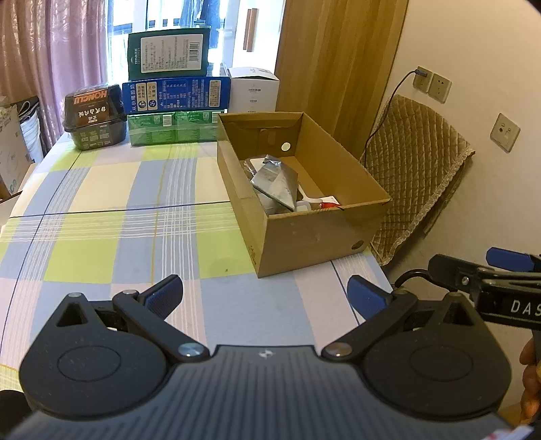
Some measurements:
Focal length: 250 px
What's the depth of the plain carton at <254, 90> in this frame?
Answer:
61.1cm
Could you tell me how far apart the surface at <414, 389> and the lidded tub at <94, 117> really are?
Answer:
74.5cm
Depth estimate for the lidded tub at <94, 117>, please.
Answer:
51.6cm
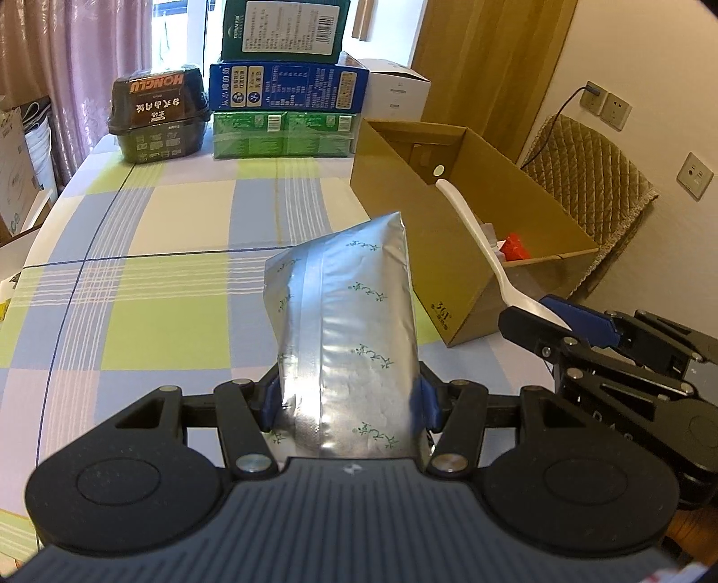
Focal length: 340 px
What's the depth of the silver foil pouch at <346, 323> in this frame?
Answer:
12.8cm
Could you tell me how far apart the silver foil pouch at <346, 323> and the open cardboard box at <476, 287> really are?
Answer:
21.5cm
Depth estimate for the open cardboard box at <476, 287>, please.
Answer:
30.6cm
